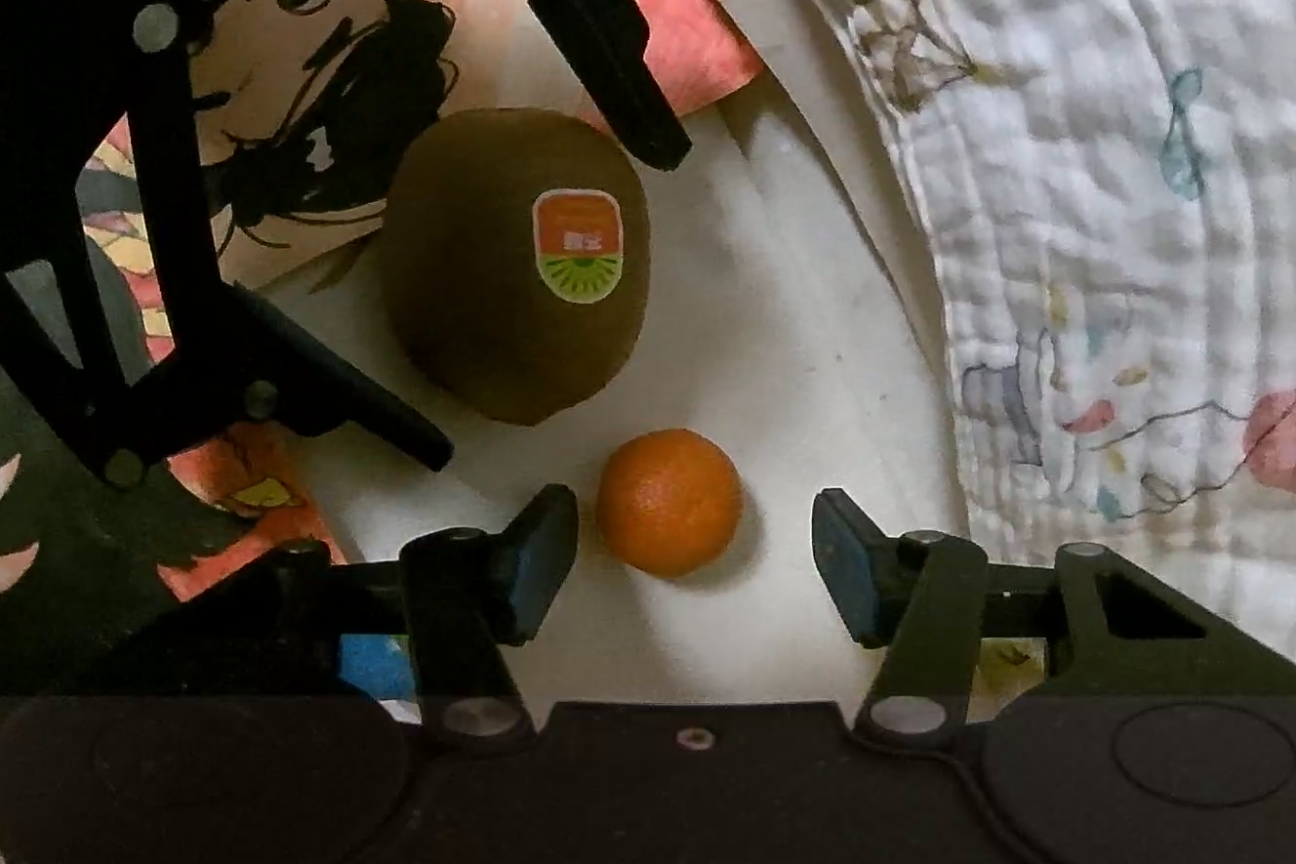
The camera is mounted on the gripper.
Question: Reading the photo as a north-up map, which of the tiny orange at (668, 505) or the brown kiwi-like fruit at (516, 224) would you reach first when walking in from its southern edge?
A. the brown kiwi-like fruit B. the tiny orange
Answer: B.

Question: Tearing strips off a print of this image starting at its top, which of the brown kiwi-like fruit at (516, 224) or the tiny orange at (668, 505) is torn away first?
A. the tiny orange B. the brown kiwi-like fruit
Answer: B.

